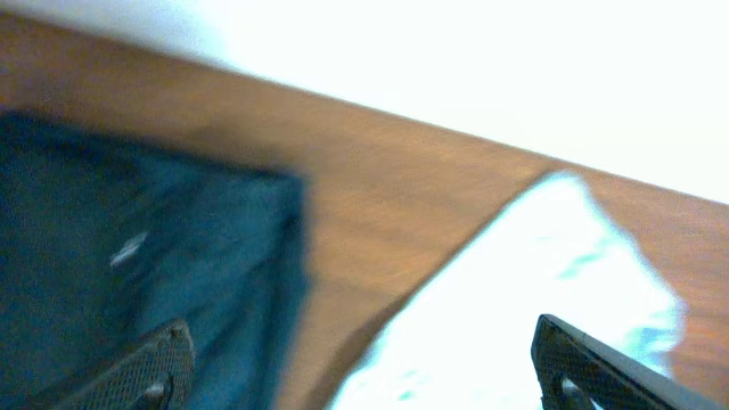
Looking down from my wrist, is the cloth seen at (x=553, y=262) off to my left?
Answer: No.
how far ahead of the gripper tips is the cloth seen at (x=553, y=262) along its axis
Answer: Approx. 187 mm.
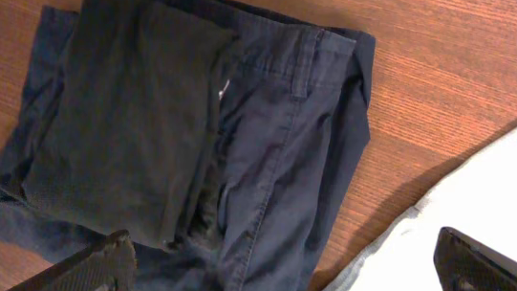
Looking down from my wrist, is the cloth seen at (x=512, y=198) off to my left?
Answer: No.
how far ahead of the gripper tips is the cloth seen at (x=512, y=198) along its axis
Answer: Approx. 122 mm.
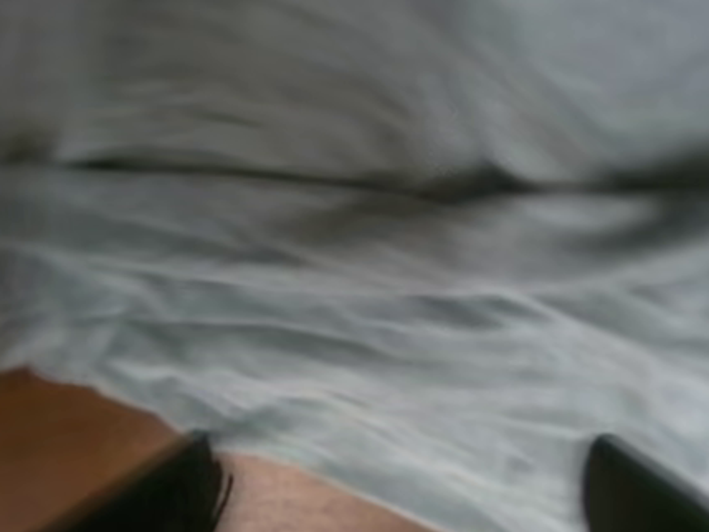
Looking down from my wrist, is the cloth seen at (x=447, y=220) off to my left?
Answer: No.
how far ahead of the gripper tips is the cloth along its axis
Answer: Approx. 88 mm.
